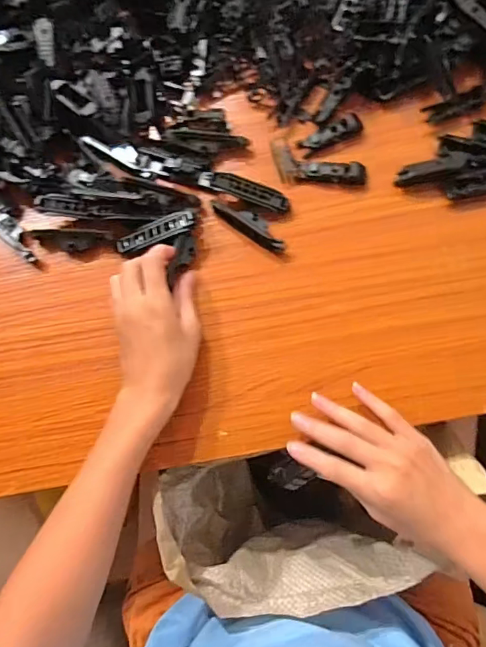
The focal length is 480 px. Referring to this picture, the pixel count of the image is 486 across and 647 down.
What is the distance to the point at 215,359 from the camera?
429mm

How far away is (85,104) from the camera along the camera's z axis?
459 millimetres

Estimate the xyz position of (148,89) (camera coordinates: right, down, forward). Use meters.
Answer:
(-0.086, -0.217, 0.452)

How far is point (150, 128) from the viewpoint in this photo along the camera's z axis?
48.2 centimetres

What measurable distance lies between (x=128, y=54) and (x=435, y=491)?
47.4 cm

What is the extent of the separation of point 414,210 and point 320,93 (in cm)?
15.0

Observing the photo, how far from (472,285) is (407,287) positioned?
2.36 inches

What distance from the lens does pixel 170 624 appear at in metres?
0.47

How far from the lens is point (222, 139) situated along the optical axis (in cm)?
46.3

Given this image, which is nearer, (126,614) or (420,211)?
(420,211)

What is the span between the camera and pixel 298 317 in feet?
1.42

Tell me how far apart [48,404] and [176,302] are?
14.4 cm

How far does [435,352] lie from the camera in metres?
0.42

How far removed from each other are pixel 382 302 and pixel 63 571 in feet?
1.05

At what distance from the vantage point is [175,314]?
404 mm

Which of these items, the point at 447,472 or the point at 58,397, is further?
the point at 58,397

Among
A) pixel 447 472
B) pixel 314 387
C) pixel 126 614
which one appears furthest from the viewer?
pixel 126 614

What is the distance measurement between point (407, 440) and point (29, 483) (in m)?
0.32

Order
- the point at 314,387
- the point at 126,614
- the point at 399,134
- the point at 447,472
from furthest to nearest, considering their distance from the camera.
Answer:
the point at 126,614 → the point at 399,134 → the point at 314,387 → the point at 447,472

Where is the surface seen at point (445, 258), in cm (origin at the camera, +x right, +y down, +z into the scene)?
(18.8, -6.0, 43.0)

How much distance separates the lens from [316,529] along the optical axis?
1.736 feet

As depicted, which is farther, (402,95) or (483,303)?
(402,95)

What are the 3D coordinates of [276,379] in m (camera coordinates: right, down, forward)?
(0.030, 0.049, 0.423)
